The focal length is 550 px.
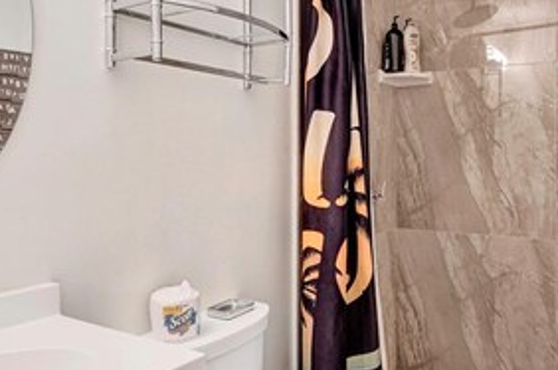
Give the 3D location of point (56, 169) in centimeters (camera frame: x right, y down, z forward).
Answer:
(-50, -4, 134)

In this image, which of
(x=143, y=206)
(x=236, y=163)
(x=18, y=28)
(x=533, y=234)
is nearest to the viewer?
(x=18, y=28)

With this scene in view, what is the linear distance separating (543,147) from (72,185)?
191 centimetres

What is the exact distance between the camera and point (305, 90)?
6.44 feet

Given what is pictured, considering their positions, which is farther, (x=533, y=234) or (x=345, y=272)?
(x=533, y=234)

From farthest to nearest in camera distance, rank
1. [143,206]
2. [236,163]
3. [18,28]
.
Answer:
[236,163] > [143,206] > [18,28]

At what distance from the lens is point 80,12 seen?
4.47 ft

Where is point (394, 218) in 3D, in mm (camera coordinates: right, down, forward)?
(599, 164, 2768)

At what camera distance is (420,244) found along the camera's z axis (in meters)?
2.71

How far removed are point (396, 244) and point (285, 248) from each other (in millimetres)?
925

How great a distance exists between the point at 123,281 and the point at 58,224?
24 cm

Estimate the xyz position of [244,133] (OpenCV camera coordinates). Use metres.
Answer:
(-0.10, -0.17, 1.84)

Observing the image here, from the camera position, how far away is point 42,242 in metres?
1.33

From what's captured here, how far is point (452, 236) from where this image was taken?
2.61 m

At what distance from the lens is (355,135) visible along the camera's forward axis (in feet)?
6.49

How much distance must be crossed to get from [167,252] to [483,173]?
157cm

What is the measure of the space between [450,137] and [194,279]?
148cm

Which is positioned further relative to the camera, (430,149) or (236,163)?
(430,149)

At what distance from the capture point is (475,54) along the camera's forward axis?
247 cm

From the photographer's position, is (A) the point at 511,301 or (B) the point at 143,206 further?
(A) the point at 511,301

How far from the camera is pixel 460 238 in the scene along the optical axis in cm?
259

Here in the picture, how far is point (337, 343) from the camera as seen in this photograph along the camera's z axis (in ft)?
6.51

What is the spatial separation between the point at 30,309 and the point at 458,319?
6.44ft
